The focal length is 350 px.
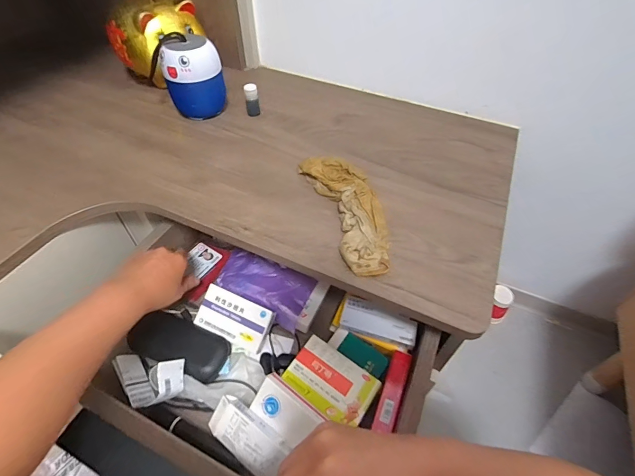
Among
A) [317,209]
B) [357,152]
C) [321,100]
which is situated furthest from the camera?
[321,100]

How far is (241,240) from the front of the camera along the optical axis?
1.418ft

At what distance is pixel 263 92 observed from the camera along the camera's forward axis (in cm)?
64.2

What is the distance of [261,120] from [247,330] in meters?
0.34

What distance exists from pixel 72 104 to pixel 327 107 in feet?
1.52

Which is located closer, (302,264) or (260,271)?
(302,264)

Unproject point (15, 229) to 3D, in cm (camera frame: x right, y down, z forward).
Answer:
(-37.3, -1.3, 44.0)

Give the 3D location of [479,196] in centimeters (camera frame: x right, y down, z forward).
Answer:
(22.7, -5.9, 48.0)

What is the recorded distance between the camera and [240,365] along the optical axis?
483mm

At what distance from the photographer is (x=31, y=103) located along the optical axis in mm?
637

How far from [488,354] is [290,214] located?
0.65 meters

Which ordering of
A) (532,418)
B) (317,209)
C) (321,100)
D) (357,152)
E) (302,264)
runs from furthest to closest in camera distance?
(532,418)
(321,100)
(357,152)
(317,209)
(302,264)

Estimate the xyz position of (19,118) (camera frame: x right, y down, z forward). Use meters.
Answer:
(-0.516, -0.208, 0.603)

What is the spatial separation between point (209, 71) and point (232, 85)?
125mm

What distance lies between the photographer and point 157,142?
0.55 metres

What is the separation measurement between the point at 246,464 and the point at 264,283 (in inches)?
8.75

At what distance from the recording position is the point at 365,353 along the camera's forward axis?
482mm

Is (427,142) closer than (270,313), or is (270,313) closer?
(270,313)

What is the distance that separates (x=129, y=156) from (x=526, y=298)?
92.2 cm

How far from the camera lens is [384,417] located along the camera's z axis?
42.1 cm

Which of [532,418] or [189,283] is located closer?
[189,283]

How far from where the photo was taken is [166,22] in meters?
0.56

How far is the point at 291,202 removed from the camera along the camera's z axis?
0.47 m
